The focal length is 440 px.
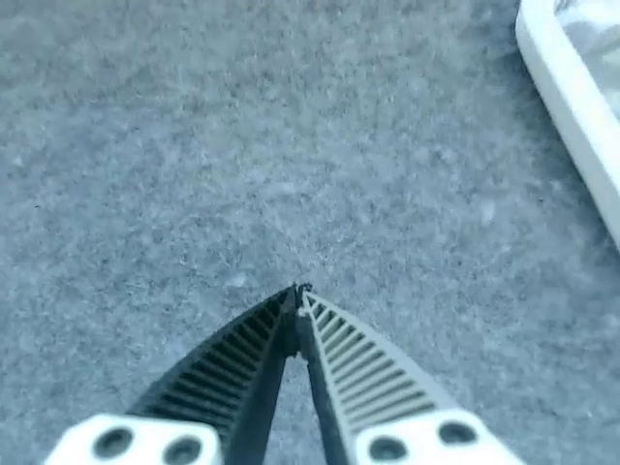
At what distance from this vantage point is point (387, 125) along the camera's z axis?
19.1 centimetres

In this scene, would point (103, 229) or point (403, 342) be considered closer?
point (403, 342)

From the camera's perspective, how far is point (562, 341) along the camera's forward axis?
16.3 centimetres

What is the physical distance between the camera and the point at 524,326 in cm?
16.6

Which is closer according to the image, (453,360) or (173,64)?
(453,360)

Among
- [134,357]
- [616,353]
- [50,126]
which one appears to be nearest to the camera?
[616,353]

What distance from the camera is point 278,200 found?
0.194 metres

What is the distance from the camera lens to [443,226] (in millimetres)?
179

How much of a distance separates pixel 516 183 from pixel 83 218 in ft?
0.642

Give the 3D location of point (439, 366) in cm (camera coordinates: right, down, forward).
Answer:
(5.0, 5.1, 16.9)

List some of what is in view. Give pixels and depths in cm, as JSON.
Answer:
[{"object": "grey carpet", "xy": [291, 145], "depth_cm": 19.8}, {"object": "pouch", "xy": [573, 97], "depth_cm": 16.3}]

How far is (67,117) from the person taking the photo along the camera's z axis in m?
0.225

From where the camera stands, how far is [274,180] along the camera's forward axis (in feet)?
0.644

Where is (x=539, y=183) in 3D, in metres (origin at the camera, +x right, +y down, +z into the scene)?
(0.091, -0.020, 0.174)

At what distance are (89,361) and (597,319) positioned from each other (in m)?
0.209

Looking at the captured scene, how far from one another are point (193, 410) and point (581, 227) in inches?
6.15

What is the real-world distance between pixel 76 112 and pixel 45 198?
0.151ft

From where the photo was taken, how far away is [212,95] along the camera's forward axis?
0.211 meters
